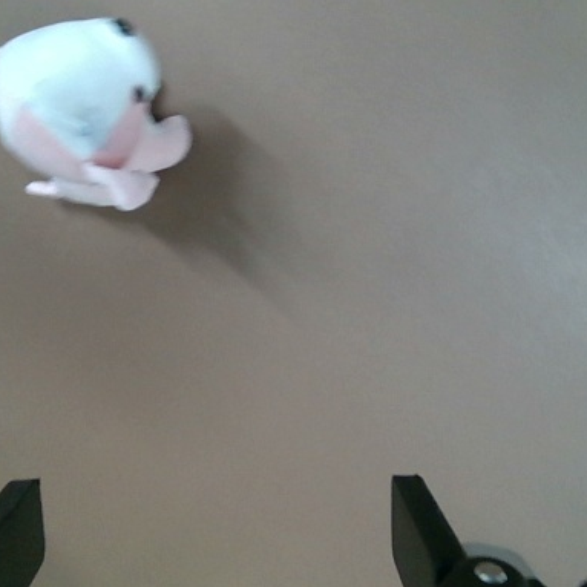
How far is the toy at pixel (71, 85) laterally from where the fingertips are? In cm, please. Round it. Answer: left by 10 centimeters
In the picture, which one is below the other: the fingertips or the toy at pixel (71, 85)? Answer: the fingertips
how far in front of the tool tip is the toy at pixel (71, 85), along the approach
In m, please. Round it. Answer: 0.22 meters
